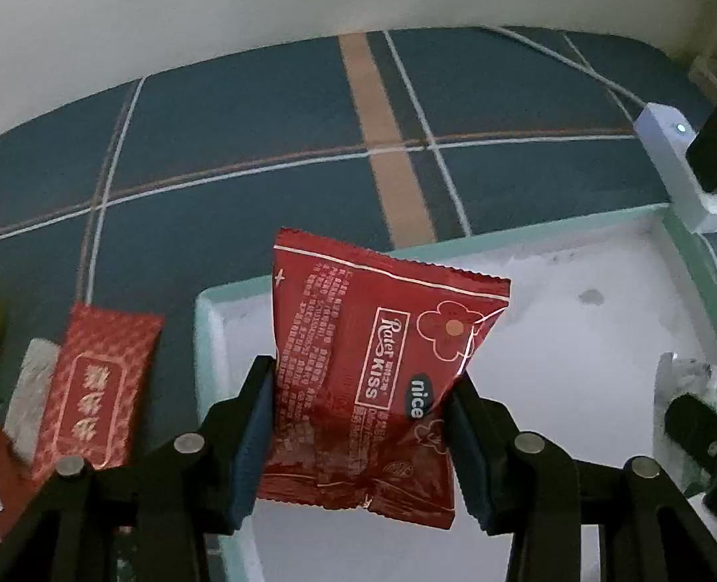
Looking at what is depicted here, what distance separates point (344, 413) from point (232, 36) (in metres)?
0.35

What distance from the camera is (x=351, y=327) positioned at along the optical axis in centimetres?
11.0

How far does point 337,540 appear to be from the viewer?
0.536 feet

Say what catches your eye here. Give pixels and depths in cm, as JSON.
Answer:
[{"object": "plaid cloth", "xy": [250, 139], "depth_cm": 26.8}, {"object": "tray", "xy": [682, 258], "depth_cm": 20.6}, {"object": "red packet", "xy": [376, 377], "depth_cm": 10.3}]

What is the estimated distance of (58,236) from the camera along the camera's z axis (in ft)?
0.78

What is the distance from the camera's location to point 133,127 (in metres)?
0.28

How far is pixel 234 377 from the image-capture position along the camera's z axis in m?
0.20

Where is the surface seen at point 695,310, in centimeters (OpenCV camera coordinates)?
(22.1, 1.8, 19.9)

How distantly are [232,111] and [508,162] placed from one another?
21.0 centimetres

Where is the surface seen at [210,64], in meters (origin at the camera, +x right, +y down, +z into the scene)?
(-0.137, -0.207, 0.314)

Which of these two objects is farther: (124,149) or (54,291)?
(124,149)

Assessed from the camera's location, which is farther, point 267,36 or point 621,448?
point 267,36

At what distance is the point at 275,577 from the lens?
6.07 inches

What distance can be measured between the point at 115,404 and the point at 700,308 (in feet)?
1.14

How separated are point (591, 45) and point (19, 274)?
1.913 ft

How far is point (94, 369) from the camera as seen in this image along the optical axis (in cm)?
18.2

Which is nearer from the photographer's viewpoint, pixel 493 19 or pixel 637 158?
pixel 637 158

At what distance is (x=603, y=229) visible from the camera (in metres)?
0.21
